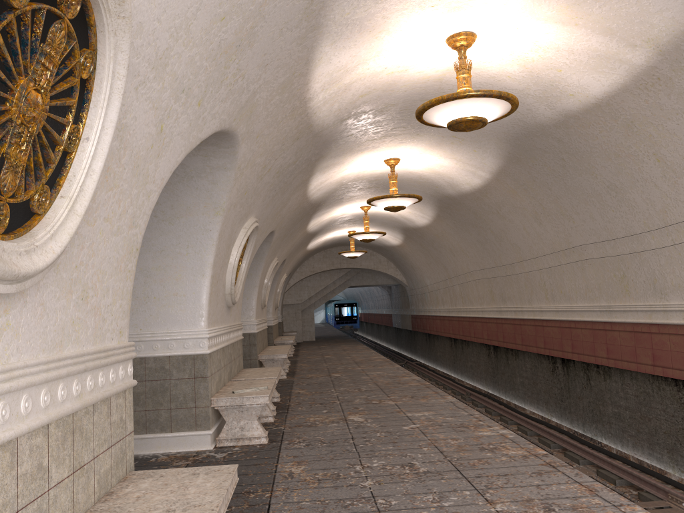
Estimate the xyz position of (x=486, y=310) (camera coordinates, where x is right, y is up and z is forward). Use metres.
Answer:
(3.63, -1.35, 14.86)

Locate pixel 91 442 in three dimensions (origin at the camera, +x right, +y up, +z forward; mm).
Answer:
(-1183, -877, 2794)

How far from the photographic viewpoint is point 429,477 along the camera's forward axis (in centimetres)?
470

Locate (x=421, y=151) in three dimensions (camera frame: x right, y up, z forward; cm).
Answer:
(136, 181, 1017)

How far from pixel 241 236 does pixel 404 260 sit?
15.6m

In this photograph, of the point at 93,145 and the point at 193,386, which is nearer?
the point at 93,145

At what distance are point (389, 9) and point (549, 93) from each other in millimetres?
2803

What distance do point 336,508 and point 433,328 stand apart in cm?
1770

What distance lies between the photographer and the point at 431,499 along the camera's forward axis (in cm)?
416

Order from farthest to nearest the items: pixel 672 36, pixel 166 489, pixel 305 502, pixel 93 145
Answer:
1. pixel 672 36
2. pixel 305 502
3. pixel 166 489
4. pixel 93 145

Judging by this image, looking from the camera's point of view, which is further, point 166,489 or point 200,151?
point 200,151

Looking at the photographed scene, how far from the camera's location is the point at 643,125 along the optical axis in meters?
6.41

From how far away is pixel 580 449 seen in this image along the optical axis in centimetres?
870

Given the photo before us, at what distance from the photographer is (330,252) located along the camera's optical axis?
2498 cm

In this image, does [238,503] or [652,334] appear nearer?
[238,503]

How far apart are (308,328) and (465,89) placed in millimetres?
21989

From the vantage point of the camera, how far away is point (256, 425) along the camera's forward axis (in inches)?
246

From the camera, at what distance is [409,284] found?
2459 cm

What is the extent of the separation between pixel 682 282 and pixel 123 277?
6530 mm

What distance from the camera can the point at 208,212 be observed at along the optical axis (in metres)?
5.94

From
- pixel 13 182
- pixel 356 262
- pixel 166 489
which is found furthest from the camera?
pixel 356 262

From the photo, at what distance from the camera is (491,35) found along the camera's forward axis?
5894 mm

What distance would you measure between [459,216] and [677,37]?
8425 mm
